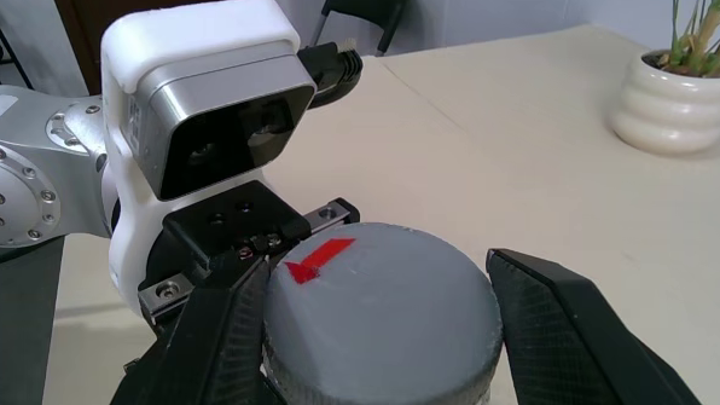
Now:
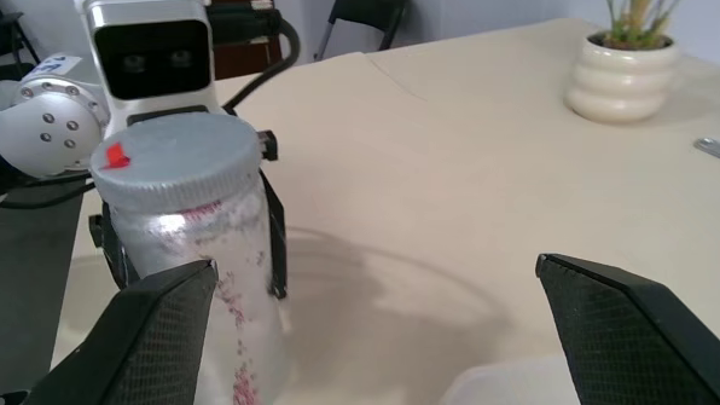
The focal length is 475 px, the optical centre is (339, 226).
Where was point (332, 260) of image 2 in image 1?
hidden
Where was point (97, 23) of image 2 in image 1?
moved
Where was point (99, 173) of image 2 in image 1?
moved
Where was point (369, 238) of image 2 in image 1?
hidden
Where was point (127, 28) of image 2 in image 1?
moved
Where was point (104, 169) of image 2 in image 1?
moved
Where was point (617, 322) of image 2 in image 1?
on the gripper
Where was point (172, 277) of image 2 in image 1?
on the gripper
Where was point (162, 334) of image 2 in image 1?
on the gripper
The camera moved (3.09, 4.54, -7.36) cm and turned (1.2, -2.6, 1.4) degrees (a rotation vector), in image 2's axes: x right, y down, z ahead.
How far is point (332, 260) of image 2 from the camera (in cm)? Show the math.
Same point in image 1: hidden, so can't triangulate
Depth ≈ 36.8 cm
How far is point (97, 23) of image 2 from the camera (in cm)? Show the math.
Same point in image 1: it moved, so can't triangulate
Depth ≈ 16.1 cm
